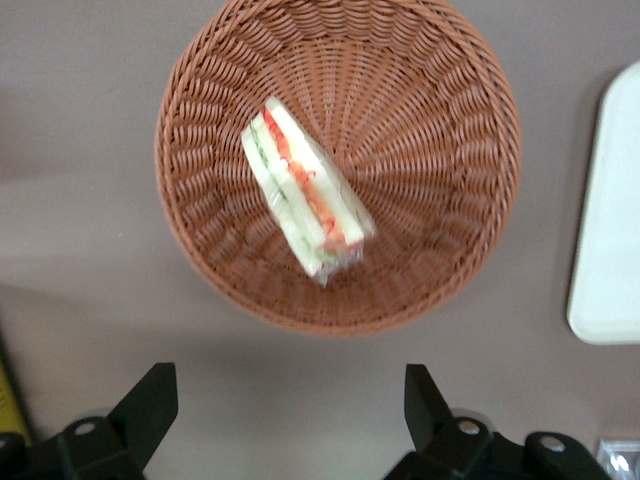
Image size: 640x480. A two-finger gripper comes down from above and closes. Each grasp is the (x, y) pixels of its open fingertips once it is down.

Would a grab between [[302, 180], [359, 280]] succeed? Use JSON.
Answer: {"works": false, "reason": "slips"}

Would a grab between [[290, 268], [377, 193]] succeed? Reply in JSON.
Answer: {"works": true}

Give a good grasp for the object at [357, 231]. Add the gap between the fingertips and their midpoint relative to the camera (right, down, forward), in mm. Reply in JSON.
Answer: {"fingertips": [[293, 261], [369, 197]], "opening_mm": 73, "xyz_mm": [5, -10, 278]}

